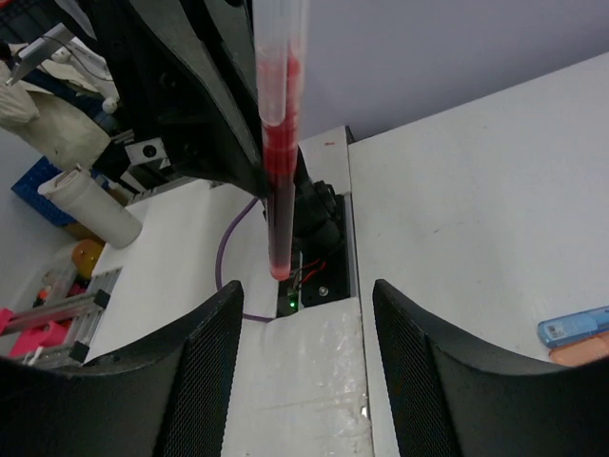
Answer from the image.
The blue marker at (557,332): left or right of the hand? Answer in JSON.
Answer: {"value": "right"}
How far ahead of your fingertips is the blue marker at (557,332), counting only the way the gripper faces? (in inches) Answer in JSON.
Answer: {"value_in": 3.0}
